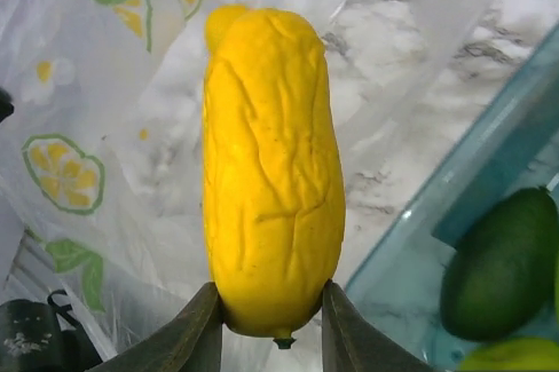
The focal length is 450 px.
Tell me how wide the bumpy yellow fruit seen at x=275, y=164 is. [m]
0.042 m
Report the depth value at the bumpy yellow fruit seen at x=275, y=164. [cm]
13.0 cm
